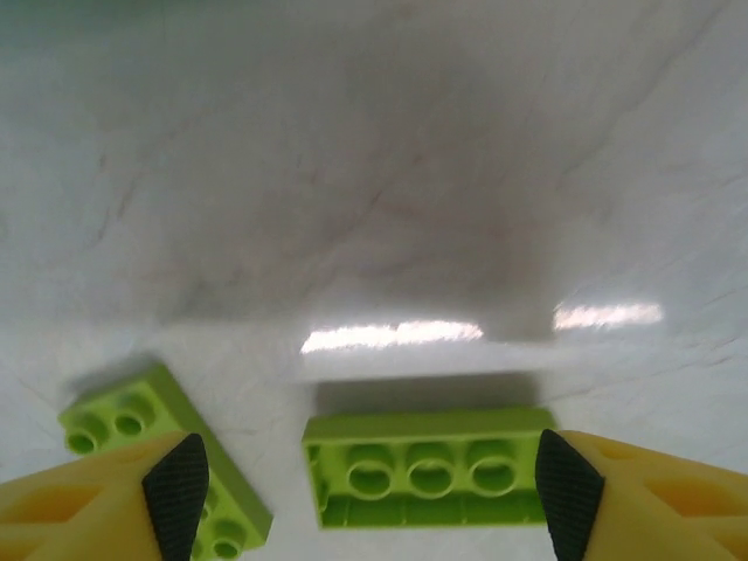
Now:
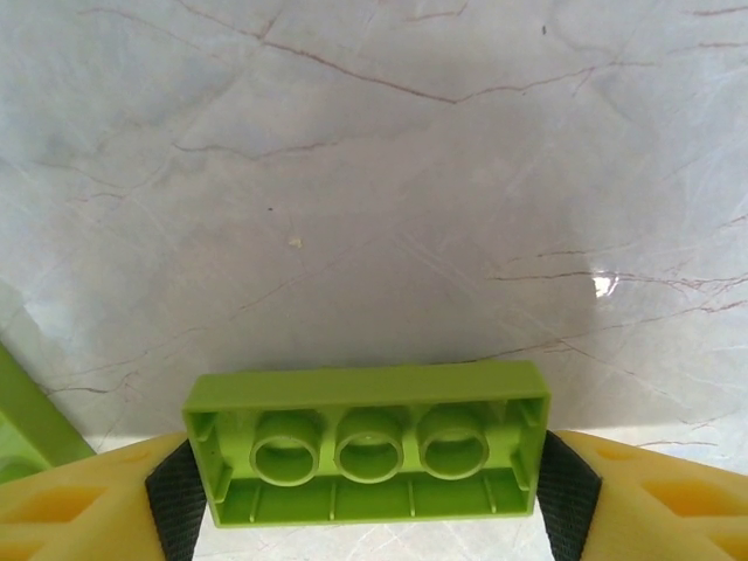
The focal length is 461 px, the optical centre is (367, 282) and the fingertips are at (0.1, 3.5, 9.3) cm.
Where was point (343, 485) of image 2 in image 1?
[412, 500]
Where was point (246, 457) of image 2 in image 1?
[341, 477]
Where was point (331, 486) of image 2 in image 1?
[402, 501]
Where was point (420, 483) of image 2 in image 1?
[470, 499]
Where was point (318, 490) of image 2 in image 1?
[393, 504]
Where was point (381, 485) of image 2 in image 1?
[440, 500]
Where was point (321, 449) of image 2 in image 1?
[396, 472]
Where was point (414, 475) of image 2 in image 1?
[465, 492]
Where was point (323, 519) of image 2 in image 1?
[397, 525]
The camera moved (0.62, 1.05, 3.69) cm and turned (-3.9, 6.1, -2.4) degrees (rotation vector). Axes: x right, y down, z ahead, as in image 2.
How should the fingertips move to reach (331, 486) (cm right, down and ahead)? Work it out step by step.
Match in image 1: (402, 501)
Lens distortion: small
Without the rotation = (402, 501) rotated by (3.9, -6.1, 2.4) degrees = (344, 464)
Shift in y = 464 - 486 = -22 px
Pixels from centre = 464 - 282 = 182 px
Depth = (focal length * move down - pixels from centre * move ahead) / shift = (461 * 1.05 - 182 * 3.69) / (-22) = (484.05 - 671.58) / (-22) = -187.53 / (-22) = 8.5 cm
Right of the camera = (x - centre x) * depth / focal length = (331 - 367) * 8.5 / 461 = -0.7 cm
Down from the camera = (y - centre y) * depth / focal length = (486 - 282) * 8.5 / 461 = 3.8 cm
From the fingertips = (right, down, depth) - fingertips = (-0.7, 3.8, 8.5) - (0.1, 3.5, 9.3) = (-0.8, 0.3, -0.8) cm
Between the fingers? yes
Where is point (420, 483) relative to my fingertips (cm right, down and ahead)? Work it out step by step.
Match in image 1: (470, 499)
Lens distortion: too large to triangulate
Depth: about 9.4 cm
Right of the camera = (x - centre x) * depth / focal length = (420 - 367) * 9.4 / 461 = 1.1 cm
Down from the camera = (y - centre y) * depth / focal length = (483 - 282) * 9.4 / 461 = 4.1 cm
From the fingertips = (right, down, depth) - fingertips = (1.1, 4.1, 9.4) - (0.1, 3.5, 9.3) = (1.0, 0.6, 0.1) cm
Between the fingers? yes
